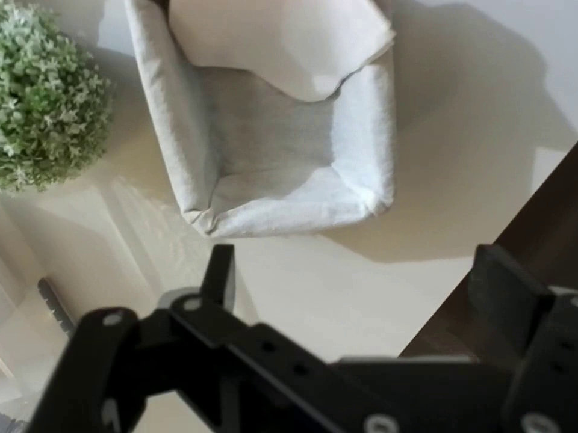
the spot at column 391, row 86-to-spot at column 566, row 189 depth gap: 18.0 inches
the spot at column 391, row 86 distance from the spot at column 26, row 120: 8.3 inches
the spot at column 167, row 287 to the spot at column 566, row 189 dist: 25.4 inches
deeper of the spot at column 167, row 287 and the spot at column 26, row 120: the spot at column 167, row 287
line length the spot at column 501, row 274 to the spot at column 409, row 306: 12.2 inches
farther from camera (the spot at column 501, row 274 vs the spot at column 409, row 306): the spot at column 409, row 306
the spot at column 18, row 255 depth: 15.8 inches
